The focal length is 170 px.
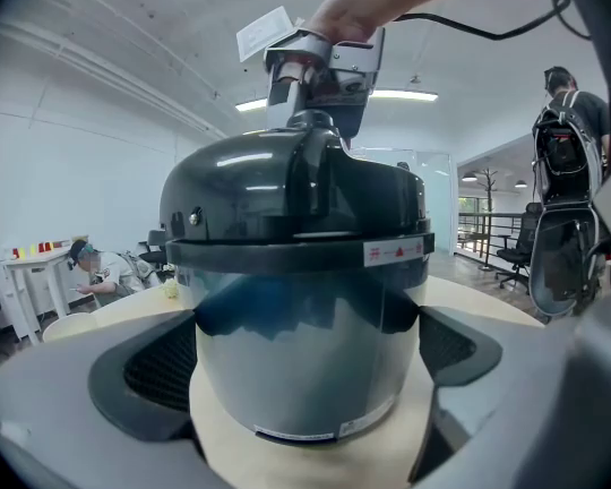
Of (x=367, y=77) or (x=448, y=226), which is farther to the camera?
(x=448, y=226)

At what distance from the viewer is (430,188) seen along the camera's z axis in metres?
3.287

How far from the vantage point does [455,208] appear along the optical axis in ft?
10.466

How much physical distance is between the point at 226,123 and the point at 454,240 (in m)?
6.374

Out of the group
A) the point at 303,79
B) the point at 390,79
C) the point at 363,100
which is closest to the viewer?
the point at 303,79

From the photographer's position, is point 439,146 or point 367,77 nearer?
point 367,77

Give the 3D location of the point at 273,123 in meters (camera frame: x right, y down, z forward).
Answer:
(-0.030, -0.107, 0.130)

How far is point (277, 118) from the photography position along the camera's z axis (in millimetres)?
128

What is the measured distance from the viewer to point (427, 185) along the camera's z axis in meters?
3.284

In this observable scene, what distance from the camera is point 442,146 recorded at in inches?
115.63

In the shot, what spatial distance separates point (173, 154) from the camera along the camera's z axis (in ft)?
8.472

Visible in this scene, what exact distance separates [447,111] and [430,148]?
1172 mm

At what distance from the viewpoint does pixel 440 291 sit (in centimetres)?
38.5

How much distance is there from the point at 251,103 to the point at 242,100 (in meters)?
1.090

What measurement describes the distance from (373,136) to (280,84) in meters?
4.216

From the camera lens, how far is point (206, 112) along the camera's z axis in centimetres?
285.0

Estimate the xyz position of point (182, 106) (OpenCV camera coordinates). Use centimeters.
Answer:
(-210.0, -223.5, 199.0)
